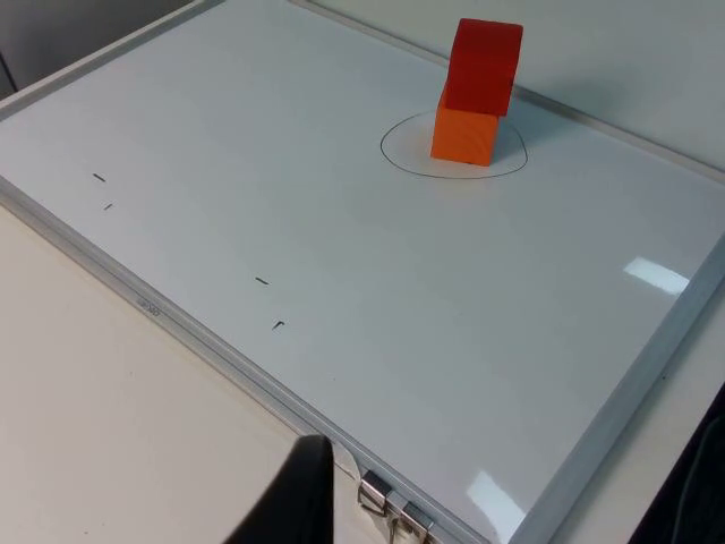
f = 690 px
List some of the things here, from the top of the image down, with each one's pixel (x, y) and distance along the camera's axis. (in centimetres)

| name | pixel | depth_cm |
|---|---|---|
| red block | [484, 58] | 51.7 |
| orange cube | [462, 136] | 56.8 |
| metal binder clip | [373, 492] | 40.3 |

